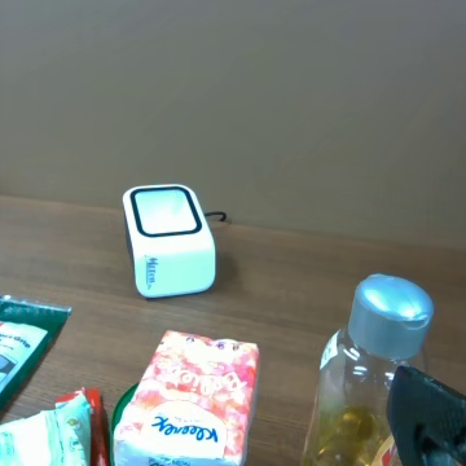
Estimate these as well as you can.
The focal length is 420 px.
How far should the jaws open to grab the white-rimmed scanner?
9.1 centimeters
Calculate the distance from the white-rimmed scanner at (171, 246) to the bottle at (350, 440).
27.9 centimeters
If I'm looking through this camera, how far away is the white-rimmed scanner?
44.3 centimeters
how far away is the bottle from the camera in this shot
19.2 centimeters
